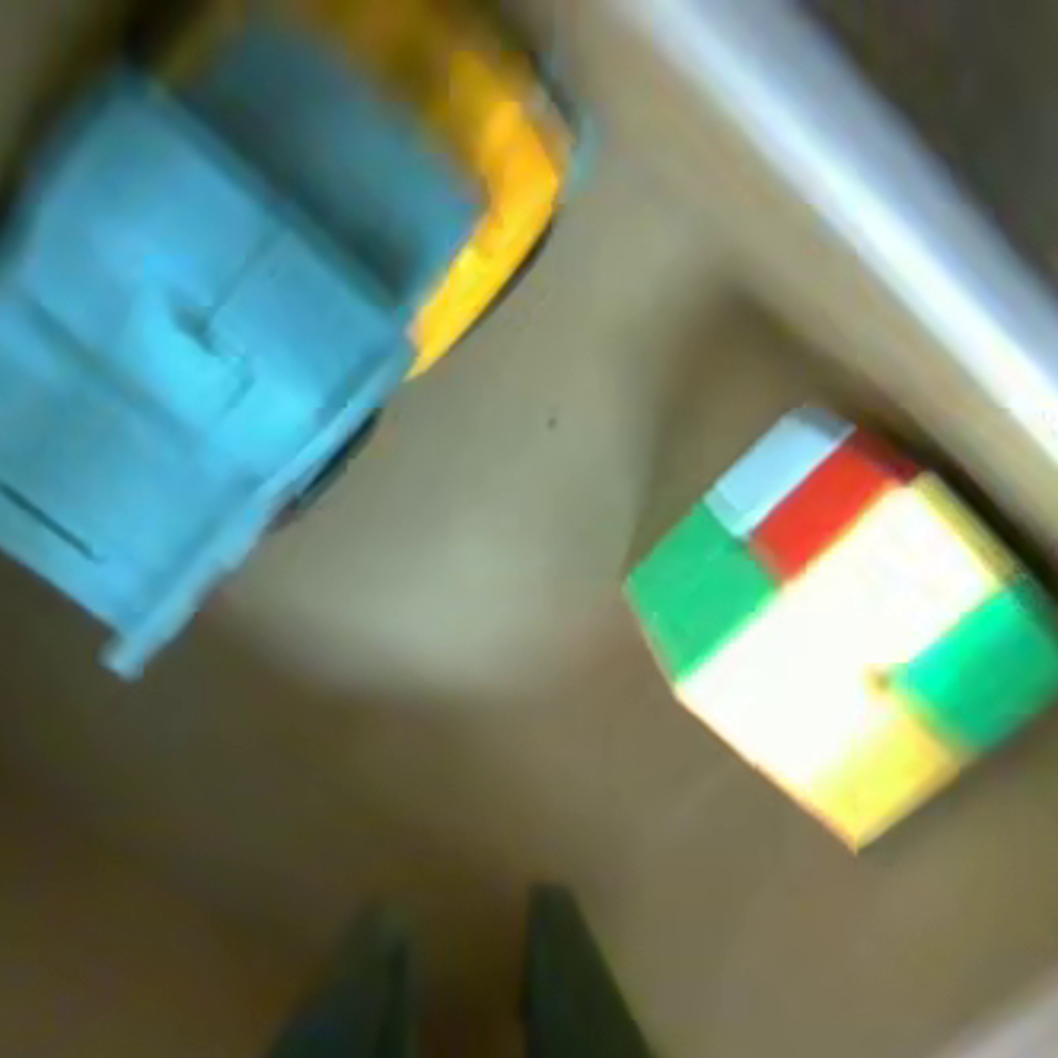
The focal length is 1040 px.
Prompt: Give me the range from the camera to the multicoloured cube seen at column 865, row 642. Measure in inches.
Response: Somewhere near 6.4 inches.

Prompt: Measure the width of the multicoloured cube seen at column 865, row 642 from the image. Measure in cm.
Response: Approximately 6.3 centimetres.

